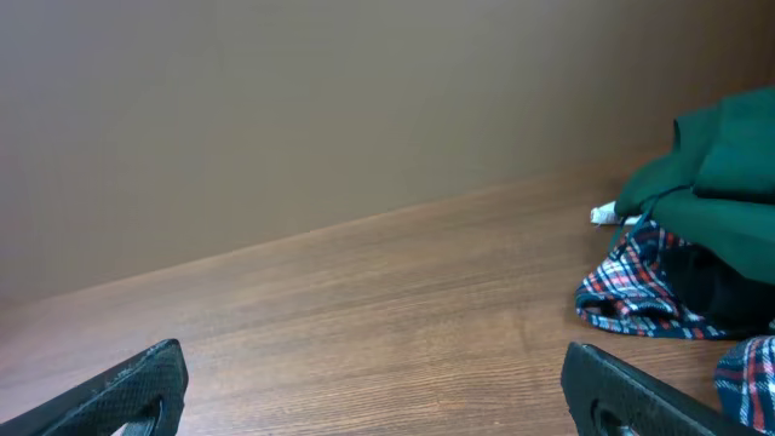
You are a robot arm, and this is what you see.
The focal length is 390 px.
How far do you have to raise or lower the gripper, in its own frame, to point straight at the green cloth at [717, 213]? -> 3.7 cm down
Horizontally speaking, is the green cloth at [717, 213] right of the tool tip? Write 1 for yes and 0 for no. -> 1
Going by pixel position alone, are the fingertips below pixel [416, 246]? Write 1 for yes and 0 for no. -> 1
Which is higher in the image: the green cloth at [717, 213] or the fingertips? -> the green cloth at [717, 213]
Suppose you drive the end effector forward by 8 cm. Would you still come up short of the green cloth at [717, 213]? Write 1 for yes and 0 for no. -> 1
